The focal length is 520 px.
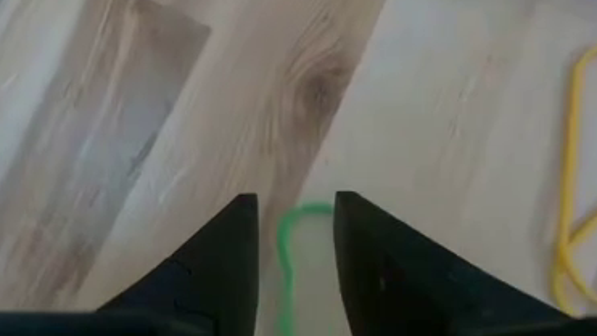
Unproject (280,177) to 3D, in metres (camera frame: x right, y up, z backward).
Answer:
(-0.005, -0.003, -0.150)

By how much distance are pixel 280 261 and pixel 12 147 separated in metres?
0.08

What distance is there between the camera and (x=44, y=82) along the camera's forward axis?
0.14 meters

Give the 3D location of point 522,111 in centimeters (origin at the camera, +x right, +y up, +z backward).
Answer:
(6.7, 1.7, -16.2)

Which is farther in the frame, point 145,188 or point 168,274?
point 145,188

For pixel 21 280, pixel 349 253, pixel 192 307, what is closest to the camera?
pixel 192 307

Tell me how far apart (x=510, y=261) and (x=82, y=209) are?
0.12m

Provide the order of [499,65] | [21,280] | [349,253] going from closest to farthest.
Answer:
1. [349,253]
2. [21,280]
3. [499,65]

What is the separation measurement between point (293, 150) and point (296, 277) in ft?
0.12

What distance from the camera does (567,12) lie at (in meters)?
0.17

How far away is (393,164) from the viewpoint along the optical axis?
155mm

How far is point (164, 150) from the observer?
0.480ft

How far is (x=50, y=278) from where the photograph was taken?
13.9cm

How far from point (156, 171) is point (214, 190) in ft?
0.06

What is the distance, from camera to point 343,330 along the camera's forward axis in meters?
0.15

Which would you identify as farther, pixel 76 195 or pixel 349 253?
pixel 76 195

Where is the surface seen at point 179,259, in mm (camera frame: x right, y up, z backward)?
(-17, -13, -75)

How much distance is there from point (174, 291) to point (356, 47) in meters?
0.11

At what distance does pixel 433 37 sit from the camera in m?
0.16

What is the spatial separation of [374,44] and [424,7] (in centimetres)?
2.0

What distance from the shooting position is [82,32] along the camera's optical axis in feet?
0.48

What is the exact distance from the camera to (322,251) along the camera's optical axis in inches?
5.88

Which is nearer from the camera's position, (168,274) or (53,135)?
(168,274)
